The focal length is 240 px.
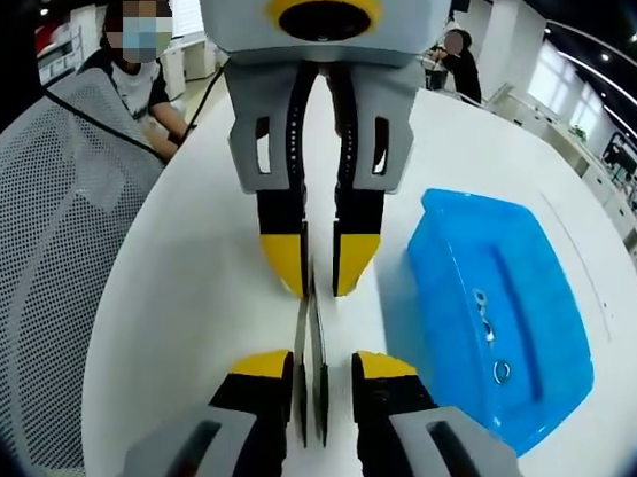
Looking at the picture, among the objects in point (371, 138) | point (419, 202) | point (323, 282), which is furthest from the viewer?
point (419, 202)

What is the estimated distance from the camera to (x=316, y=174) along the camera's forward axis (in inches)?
9.00

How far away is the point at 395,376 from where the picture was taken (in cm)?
7.6

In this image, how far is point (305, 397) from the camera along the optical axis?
0.360 ft

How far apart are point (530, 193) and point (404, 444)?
42.4 centimetres

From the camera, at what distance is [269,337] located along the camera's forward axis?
0.130 meters

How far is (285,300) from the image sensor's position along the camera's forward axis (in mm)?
146

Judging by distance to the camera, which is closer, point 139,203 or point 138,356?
point 138,356

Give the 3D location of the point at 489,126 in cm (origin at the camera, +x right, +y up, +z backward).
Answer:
(43.3, 29.1, -45.9)

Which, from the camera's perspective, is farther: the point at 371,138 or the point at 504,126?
the point at 504,126

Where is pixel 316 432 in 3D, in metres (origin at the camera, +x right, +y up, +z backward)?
(-0.002, -0.101, -0.097)

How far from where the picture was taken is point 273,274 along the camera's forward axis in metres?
0.157

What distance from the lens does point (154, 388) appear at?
98 millimetres

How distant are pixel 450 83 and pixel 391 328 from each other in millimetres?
4224

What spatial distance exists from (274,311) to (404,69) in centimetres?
14.5

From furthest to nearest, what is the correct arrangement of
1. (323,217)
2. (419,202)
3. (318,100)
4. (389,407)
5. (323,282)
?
1. (318,100)
2. (419,202)
3. (323,217)
4. (323,282)
5. (389,407)

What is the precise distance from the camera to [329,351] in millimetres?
128

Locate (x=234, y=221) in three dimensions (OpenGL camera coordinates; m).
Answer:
(-0.066, 0.013, -0.182)

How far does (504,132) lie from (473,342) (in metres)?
0.666

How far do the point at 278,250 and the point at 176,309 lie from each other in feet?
0.267

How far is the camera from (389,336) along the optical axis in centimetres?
13.6

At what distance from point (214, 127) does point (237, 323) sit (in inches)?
10.60
